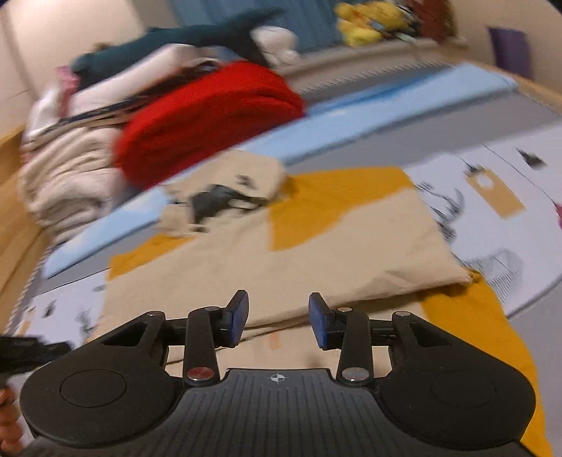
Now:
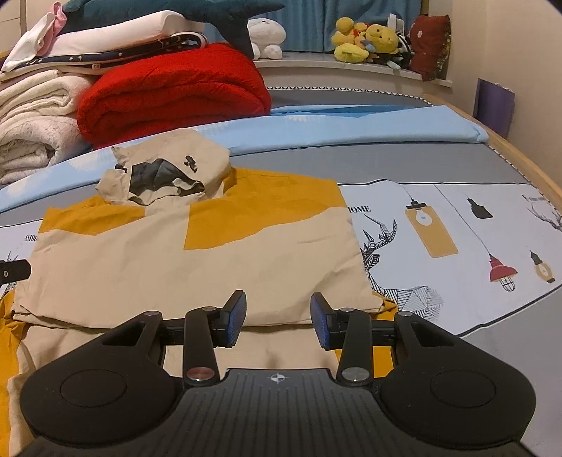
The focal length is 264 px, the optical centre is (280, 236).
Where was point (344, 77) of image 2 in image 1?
[364, 62]
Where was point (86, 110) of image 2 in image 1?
[125, 156]
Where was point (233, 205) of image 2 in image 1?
[301, 212]
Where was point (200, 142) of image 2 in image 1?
[250, 160]
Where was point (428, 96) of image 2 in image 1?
[448, 59]
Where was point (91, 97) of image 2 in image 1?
[126, 144]
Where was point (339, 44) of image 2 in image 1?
[346, 31]
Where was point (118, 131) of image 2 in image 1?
[163, 169]
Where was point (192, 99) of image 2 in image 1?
[228, 121]
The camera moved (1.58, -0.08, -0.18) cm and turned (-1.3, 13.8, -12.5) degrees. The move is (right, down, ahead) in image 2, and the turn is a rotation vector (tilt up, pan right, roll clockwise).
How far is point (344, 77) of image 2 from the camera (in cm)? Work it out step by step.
Same point in image 1: (364, 62)
Lens distortion: too large to triangulate
Depth ≈ 101.2 cm
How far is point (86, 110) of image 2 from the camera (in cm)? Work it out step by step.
Same point in image 1: (125, 156)
Lens distortion: too large to triangulate
Depth ≈ 52.4 cm
